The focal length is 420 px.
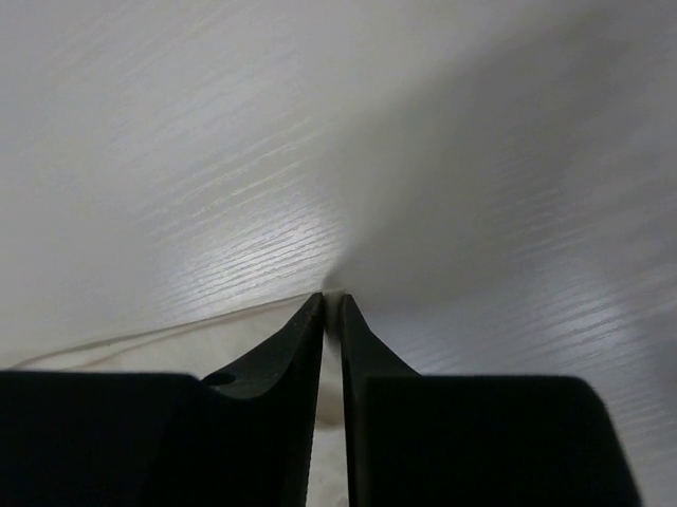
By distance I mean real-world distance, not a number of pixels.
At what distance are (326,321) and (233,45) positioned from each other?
0.318ft

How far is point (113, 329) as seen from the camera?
0.165 metres

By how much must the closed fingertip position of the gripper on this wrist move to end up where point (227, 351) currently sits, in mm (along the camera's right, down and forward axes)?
(-41, 20, 12)

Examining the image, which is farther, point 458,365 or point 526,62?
point 458,365

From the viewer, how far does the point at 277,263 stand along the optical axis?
0.148m

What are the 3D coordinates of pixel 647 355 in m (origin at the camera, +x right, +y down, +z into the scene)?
(0.102, 0.036, 0.140)

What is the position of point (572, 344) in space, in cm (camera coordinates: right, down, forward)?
(7.8, 3.3, 14.2)

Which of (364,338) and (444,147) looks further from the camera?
(444,147)

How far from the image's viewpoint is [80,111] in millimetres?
143

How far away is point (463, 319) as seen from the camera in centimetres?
14.5

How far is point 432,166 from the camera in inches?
5.24

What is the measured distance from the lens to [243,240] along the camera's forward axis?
0.148m

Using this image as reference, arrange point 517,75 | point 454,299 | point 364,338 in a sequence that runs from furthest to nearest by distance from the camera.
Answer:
point 454,299, point 517,75, point 364,338

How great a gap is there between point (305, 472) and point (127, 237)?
112 mm

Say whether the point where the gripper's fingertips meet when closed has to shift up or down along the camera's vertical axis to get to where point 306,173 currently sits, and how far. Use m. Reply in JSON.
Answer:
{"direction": "up", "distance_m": 0.045}

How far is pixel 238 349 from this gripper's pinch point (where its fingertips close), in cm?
4.2

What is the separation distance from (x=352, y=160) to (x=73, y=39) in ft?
0.332

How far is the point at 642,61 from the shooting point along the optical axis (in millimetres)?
118

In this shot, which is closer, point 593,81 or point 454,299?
point 593,81

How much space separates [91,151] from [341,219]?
0.303 feet

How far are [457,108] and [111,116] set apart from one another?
11.6 centimetres

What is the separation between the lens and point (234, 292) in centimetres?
15.4

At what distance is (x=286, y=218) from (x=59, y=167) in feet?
0.281

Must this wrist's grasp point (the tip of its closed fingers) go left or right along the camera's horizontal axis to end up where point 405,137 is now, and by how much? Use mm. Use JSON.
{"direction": "right", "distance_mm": 24}

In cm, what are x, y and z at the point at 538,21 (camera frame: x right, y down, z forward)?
(5.5, -6.6, 11.8)

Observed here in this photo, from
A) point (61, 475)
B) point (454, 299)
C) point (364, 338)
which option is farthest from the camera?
point (454, 299)

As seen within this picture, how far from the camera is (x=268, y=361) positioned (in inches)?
3.43
